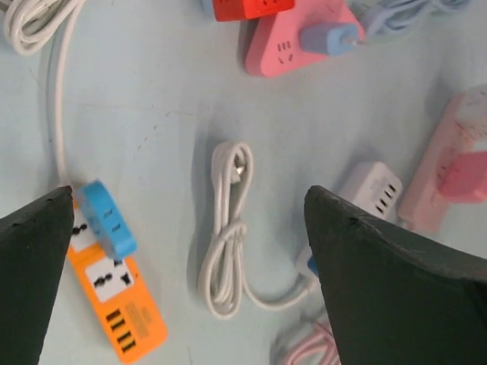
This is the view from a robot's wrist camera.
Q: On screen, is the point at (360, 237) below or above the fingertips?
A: Below.
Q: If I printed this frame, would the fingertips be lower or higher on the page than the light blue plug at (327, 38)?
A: Lower.
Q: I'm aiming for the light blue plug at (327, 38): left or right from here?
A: Right.
